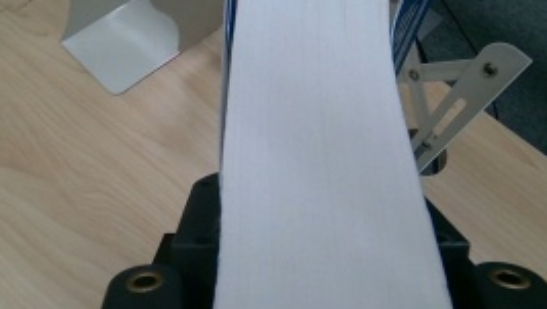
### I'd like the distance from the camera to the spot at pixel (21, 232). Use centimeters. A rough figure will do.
34 cm.

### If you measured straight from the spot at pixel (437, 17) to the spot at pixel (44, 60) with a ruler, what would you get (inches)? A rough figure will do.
About 49 in.

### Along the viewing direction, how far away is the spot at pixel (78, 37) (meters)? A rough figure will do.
The camera is 0.43 m from the spot at pixel (78, 37).

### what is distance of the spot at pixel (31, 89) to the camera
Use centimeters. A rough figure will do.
It's roughly 40 cm from the lens.

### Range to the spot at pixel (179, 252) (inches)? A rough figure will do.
The depth is 3 in.

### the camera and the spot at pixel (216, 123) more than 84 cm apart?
No.

